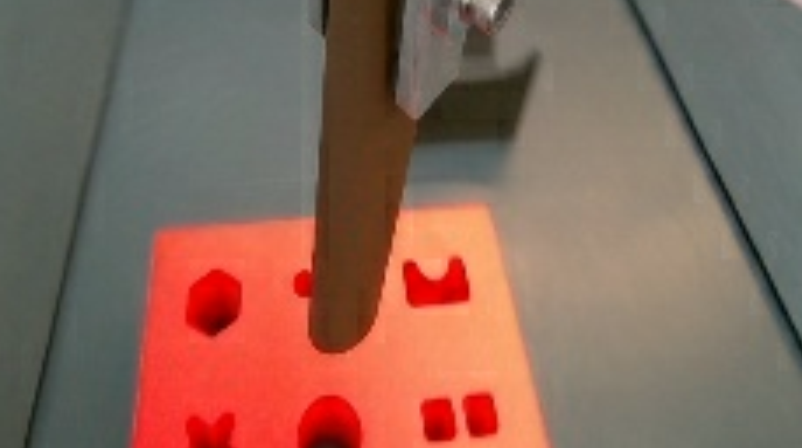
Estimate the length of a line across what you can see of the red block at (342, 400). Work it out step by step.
Actual span ≈ 22.5 cm
Edge pixels: (141, 400), (534, 400)
Span in the image = 534 - 141 = 393 px
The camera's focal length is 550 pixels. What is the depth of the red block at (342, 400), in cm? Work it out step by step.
Distance = focal length × actual span / span in the image = 550 × 22.5 / 393 = 31.5 cm
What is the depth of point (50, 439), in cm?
34.3
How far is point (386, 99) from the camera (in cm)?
14.4
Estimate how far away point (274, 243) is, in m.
0.365
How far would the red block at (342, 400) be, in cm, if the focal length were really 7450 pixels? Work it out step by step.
Distance = focal length × actual span / span in the image = 7450 × 22.5 / 393 = 426.5 cm
